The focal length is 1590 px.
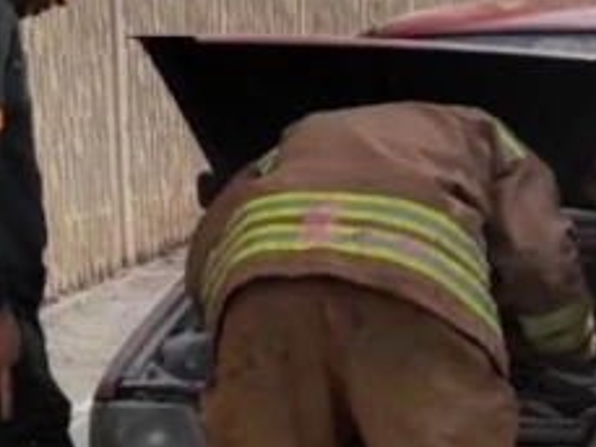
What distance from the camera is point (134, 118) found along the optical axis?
8.21 m

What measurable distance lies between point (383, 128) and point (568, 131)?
2.90ft

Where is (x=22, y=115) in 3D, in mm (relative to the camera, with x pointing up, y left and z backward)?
(207, 527, -3224)

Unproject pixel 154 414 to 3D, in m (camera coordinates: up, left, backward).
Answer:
(-0.42, 0.31, -3.54)

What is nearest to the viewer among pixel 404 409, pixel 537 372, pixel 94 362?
pixel 404 409

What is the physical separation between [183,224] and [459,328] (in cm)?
625

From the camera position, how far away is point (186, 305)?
13.0 feet

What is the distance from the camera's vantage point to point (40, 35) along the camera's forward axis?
23.4 feet

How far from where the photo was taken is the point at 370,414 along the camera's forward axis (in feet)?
9.31

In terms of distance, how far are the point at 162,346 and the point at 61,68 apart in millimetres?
3792

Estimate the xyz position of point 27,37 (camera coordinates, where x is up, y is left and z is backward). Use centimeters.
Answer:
(78, 112, -701)

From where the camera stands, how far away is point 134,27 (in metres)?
8.16

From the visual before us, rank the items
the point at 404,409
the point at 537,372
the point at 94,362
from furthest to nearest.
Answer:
the point at 94,362
the point at 537,372
the point at 404,409

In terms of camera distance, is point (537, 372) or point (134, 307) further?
point (134, 307)

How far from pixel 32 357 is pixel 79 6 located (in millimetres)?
4583

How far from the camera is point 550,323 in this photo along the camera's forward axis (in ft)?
10.2

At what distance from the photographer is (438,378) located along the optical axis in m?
2.82

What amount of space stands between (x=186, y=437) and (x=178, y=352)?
32 cm

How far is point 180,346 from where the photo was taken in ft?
12.4

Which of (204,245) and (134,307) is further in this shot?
(134,307)

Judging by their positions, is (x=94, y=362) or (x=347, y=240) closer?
(x=347, y=240)

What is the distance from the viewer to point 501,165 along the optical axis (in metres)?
3.12

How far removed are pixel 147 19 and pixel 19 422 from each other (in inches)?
211
